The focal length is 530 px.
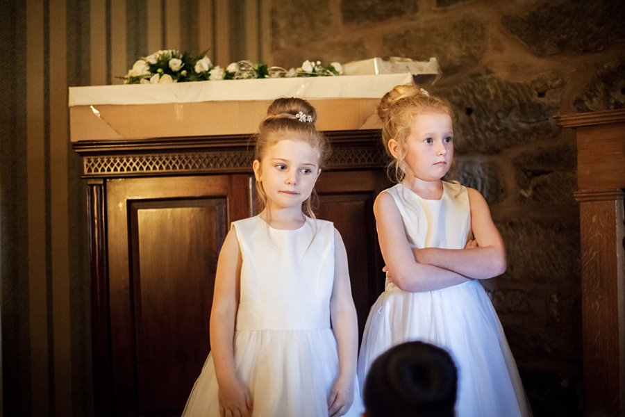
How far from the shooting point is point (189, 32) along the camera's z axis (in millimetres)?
2566

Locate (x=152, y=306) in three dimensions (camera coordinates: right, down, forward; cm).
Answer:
(-55, 34, 180)

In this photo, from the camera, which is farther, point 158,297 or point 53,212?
point 53,212

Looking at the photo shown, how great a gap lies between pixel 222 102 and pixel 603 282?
130 centimetres

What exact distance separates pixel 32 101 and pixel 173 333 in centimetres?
147

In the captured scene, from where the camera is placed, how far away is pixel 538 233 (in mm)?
2047

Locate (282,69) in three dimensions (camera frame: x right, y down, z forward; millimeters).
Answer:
(-120, -550, 2092)

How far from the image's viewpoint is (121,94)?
1.80 meters

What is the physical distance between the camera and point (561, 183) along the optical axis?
6.63 feet

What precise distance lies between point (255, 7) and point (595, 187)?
5.79 ft

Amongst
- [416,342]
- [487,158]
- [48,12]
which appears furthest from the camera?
[48,12]

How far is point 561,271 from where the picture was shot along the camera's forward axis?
78.7 inches

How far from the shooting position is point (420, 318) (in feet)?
4.93

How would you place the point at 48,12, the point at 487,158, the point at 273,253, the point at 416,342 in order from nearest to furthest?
the point at 416,342 → the point at 273,253 → the point at 487,158 → the point at 48,12

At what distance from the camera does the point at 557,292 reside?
6.57 feet

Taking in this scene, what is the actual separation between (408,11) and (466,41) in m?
0.31

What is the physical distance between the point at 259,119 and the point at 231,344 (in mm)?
785

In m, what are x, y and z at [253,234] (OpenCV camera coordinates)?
(-0.16, 0.07, 1.45)

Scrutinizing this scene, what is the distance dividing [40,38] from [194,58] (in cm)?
104

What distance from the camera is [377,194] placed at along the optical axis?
5.88 feet

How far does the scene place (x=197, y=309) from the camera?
5.90 feet

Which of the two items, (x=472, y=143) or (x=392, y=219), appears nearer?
(x=392, y=219)
